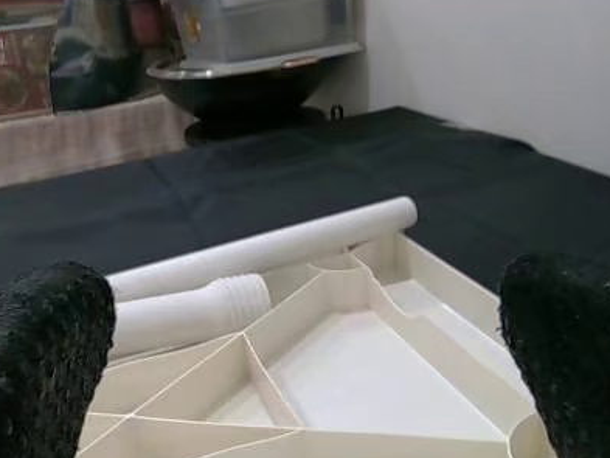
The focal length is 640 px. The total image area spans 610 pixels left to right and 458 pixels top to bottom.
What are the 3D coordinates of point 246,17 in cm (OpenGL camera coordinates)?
(-9.4, 33.3, -101.0)

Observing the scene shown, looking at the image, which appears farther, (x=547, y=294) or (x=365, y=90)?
(x=365, y=90)

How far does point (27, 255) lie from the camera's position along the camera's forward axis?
609 millimetres

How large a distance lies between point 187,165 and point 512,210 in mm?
424

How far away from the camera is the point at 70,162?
1.29m

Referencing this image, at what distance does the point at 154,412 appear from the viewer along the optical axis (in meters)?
0.34

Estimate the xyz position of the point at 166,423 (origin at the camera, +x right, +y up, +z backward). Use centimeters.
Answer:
(-7.0, -9.9, -32.3)

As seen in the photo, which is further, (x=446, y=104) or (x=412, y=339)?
(x=446, y=104)

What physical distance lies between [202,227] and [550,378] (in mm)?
567

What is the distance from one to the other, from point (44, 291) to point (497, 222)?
0.56 m

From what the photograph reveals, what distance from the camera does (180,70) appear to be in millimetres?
1071

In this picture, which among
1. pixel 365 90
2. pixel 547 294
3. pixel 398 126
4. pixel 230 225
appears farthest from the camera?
pixel 365 90

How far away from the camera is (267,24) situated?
3.370 ft

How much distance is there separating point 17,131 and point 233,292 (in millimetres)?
999

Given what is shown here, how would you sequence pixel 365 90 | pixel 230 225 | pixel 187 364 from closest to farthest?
pixel 187 364, pixel 230 225, pixel 365 90

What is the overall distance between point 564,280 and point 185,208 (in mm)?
630

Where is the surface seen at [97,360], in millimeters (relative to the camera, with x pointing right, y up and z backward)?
(-31, -20, -94)

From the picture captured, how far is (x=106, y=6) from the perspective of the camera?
4.145ft

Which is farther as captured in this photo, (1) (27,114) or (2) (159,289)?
(1) (27,114)

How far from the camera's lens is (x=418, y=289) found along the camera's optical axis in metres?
0.47

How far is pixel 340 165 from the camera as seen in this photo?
788mm

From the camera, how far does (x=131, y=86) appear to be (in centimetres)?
133.0
